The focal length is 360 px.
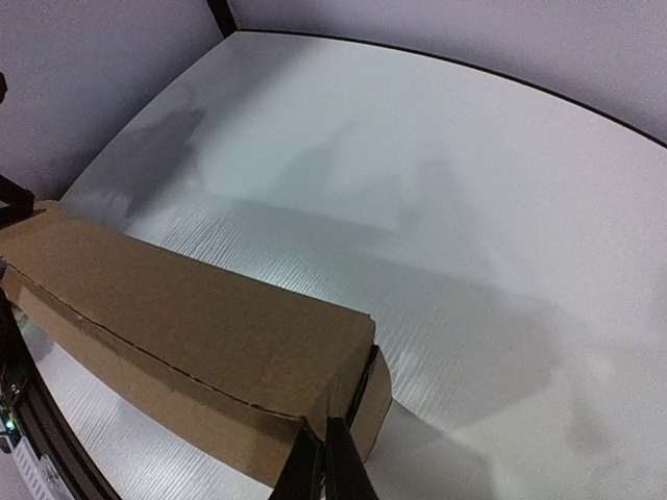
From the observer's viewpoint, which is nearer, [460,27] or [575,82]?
[575,82]

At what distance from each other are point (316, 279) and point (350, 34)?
48.6 centimetres

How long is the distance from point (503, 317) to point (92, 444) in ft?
1.429

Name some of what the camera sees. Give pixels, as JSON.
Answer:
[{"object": "box", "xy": [177, 322]}]

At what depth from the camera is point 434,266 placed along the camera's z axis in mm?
313

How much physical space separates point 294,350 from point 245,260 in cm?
26.4

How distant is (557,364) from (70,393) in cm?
51.0

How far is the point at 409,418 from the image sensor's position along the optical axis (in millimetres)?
255

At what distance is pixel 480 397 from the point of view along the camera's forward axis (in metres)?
0.248

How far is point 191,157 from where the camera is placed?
0.467 metres

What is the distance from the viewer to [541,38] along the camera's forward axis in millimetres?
362

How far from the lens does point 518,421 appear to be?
231 millimetres

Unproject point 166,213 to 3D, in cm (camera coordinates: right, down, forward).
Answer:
(-20.1, -4.8, 42.4)

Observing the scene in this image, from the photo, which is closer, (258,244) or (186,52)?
(258,244)

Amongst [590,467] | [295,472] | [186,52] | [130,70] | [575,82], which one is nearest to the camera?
[295,472]

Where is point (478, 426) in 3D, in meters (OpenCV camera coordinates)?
(0.121, 0.137, 0.238)

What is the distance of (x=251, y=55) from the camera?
58.3cm

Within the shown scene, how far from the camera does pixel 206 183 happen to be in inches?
17.00
